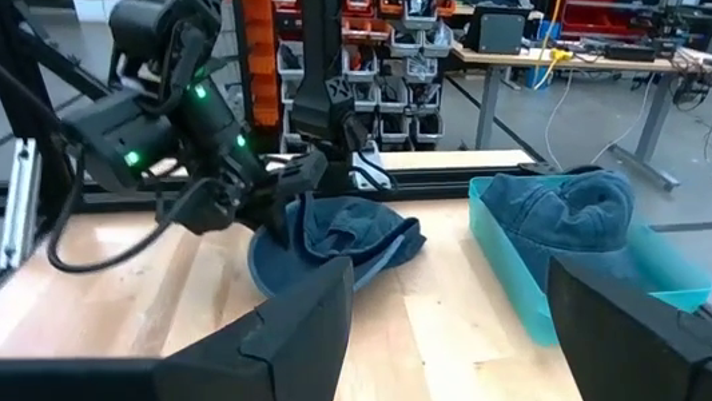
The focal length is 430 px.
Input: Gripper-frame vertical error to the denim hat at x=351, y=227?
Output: 0.172 m down
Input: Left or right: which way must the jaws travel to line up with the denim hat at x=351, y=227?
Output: left
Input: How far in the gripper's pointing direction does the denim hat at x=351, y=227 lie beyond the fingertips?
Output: roughly 0.406 m
